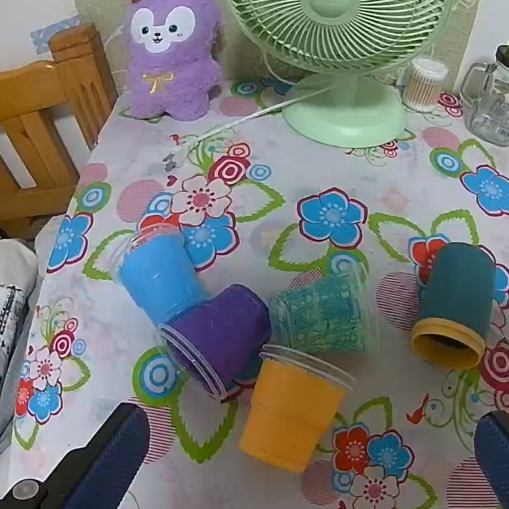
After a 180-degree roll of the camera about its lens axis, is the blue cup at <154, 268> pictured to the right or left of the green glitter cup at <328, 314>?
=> Right.
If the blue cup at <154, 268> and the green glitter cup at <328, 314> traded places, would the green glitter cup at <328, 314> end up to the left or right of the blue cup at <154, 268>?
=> Left.
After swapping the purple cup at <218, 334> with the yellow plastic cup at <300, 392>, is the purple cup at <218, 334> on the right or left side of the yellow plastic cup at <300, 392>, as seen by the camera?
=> Right.
